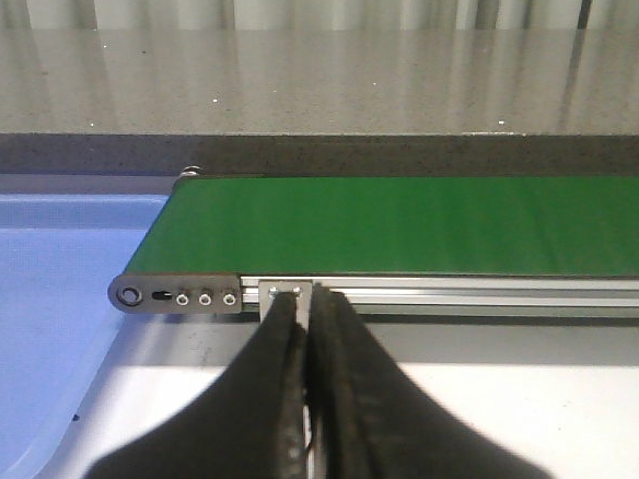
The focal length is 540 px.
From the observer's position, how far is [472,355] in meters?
0.37

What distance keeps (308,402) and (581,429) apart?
0.27 metres

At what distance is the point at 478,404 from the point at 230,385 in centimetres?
29.2

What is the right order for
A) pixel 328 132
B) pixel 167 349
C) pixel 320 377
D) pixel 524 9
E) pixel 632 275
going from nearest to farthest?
pixel 320 377 → pixel 632 275 → pixel 167 349 → pixel 328 132 → pixel 524 9

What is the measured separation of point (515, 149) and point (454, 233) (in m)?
0.17

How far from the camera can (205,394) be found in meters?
0.08

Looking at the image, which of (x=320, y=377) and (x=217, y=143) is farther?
(x=217, y=143)

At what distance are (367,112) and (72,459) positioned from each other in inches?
15.76

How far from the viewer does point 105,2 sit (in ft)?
3.38

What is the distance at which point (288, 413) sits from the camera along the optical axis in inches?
3.02

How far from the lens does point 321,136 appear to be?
19.40 inches

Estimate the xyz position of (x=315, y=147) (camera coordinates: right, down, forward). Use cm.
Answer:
(-0.4, -8.7, 49.8)

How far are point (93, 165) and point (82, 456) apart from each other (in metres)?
0.29

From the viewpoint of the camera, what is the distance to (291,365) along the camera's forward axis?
0.09 m

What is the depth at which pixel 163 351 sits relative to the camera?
0.38m

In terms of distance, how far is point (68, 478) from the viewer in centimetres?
29.0

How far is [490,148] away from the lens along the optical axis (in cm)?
49.4

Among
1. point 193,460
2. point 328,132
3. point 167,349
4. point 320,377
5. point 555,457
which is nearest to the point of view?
point 193,460

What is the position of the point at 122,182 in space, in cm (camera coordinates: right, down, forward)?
(-19.3, -5.6, 52.2)

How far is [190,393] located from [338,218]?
6.15 inches

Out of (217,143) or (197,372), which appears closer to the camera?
(197,372)

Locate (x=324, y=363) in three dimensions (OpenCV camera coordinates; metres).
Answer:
(0.001, 0.022, 0.098)

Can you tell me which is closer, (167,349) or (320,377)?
(320,377)
